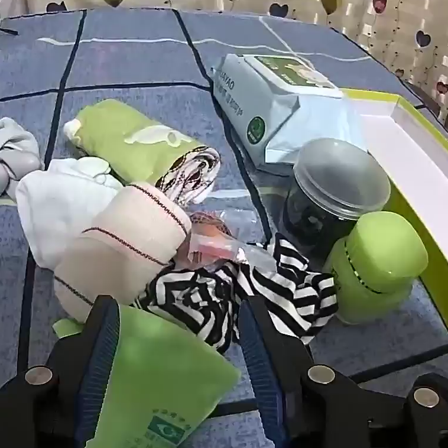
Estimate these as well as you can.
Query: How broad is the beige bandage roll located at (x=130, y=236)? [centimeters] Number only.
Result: 4.2
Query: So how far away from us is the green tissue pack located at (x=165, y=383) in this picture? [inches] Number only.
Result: 6.6
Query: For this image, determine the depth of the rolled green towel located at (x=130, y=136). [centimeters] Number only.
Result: 24.2
